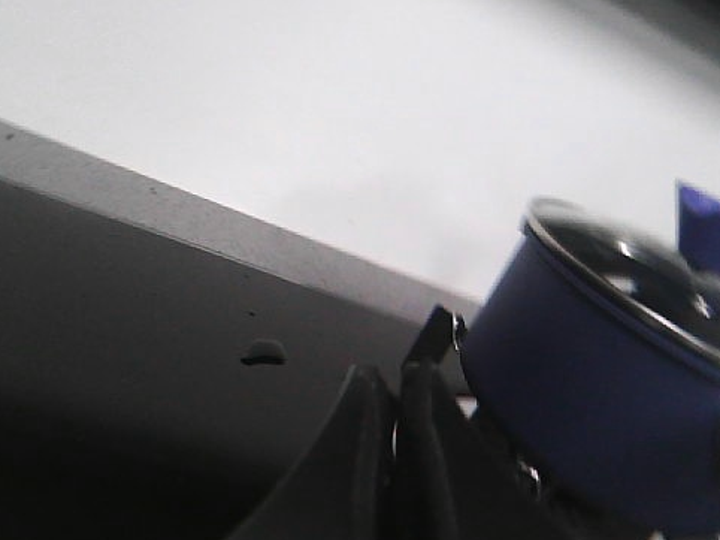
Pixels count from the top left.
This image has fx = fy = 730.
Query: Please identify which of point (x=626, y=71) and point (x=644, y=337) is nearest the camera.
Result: point (x=644, y=337)
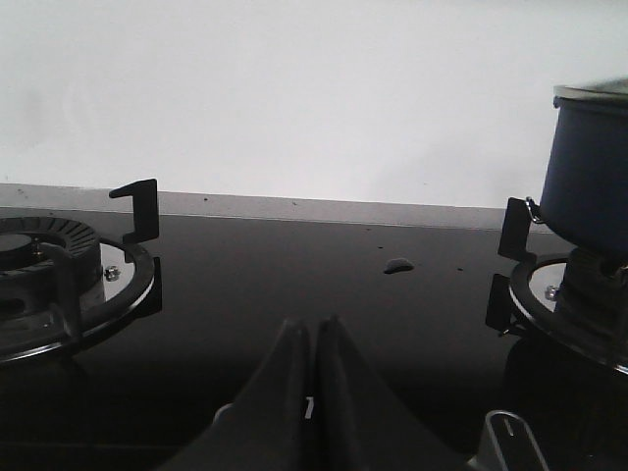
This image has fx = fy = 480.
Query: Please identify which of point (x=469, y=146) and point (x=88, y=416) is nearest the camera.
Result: point (x=88, y=416)
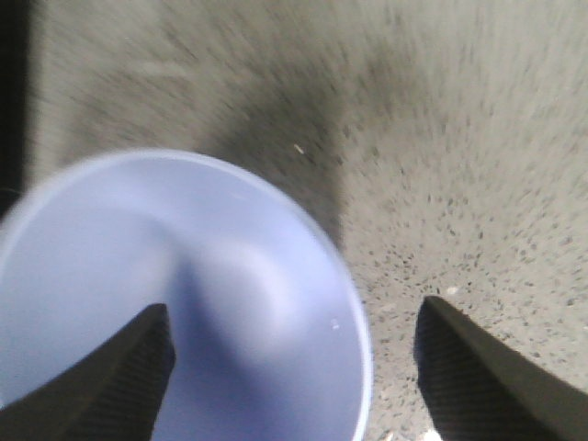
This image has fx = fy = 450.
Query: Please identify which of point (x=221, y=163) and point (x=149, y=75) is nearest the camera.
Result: point (x=221, y=163)
